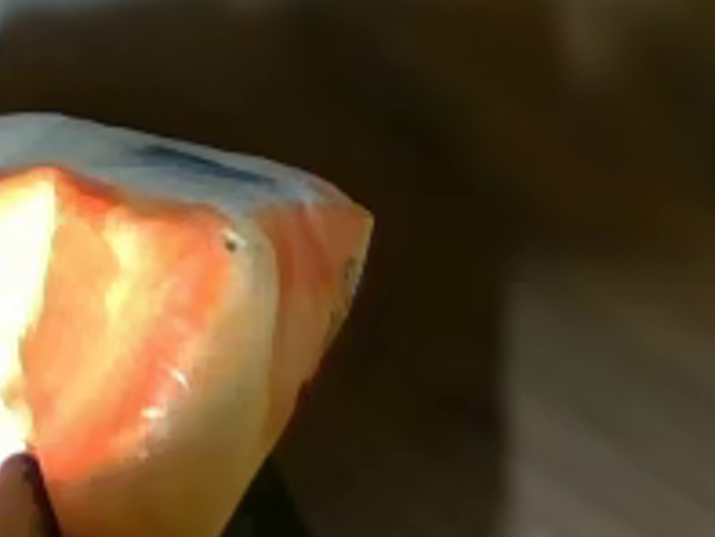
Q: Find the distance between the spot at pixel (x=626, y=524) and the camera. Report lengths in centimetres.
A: 13.0 centimetres from the camera.
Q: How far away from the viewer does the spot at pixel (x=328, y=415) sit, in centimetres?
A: Its depth is about 12.8 centimetres.
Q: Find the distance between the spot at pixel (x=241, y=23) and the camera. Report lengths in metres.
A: I'd say 0.115 metres.
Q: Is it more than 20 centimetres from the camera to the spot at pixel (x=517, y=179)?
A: No.
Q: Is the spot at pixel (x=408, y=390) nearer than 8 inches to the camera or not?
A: Yes.
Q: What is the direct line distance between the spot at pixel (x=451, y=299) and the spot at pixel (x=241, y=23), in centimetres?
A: That's roughly 3.5 centimetres.
